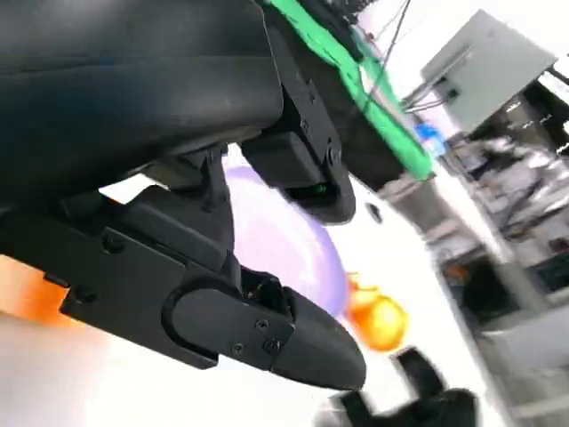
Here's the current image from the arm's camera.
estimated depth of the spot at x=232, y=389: 249 mm
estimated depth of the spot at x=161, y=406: 208 mm
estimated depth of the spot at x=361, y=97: 894 mm
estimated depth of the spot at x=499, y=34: 1280 mm
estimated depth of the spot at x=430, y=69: 1528 mm
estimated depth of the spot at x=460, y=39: 1440 mm
